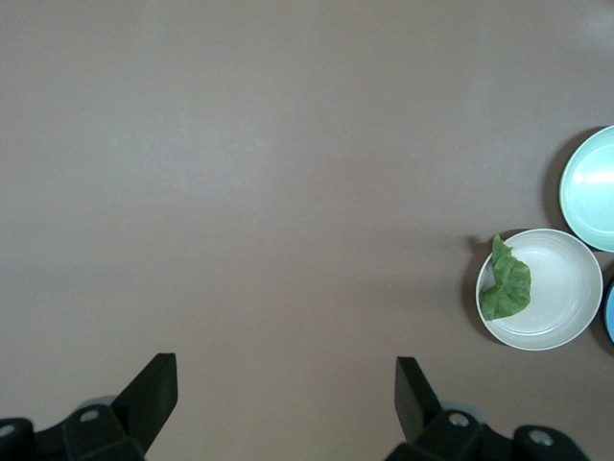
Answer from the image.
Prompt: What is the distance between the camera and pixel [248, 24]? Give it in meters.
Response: 0.576 m.

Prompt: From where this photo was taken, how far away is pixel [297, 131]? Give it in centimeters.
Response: 59.2 cm.

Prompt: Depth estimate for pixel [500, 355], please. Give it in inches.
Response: 24.6 in.

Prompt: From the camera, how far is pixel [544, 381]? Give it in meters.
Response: 0.627 m.

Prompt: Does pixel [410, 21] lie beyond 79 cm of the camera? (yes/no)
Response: No.

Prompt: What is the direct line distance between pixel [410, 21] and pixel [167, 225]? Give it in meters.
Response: 0.503 m.

